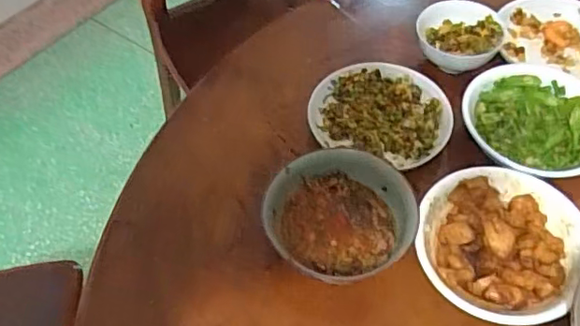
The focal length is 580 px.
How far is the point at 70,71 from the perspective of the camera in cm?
189.8

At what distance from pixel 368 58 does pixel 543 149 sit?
25.8cm

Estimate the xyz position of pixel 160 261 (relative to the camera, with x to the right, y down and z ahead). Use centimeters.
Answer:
(-14.8, 11.2, 66.1)

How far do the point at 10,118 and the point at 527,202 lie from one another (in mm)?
1638

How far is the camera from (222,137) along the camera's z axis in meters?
0.753

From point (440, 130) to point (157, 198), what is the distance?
0.360m

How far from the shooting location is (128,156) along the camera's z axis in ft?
5.617

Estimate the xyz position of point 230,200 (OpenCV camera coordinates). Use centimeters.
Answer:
(-7.1, 4.4, 69.3)

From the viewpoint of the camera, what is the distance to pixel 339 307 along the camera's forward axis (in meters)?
0.599

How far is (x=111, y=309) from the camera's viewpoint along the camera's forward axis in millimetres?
634

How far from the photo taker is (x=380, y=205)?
2.156 feet

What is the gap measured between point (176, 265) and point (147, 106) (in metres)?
1.262

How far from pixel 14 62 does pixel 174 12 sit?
788mm

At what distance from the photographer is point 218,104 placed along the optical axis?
0.780m

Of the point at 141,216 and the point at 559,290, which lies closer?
the point at 559,290

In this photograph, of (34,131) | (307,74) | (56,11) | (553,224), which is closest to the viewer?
(553,224)

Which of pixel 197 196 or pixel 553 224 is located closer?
pixel 553 224

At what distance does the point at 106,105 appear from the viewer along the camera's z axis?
1.843 meters

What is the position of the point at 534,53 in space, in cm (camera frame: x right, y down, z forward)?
(35.2, -15.7, 83.4)

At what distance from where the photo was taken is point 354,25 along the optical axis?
35.22 inches

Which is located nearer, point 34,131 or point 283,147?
point 283,147

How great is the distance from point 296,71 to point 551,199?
0.365m

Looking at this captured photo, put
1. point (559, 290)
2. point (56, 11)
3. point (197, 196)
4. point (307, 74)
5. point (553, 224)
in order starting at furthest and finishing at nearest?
1. point (56, 11)
2. point (307, 74)
3. point (197, 196)
4. point (553, 224)
5. point (559, 290)
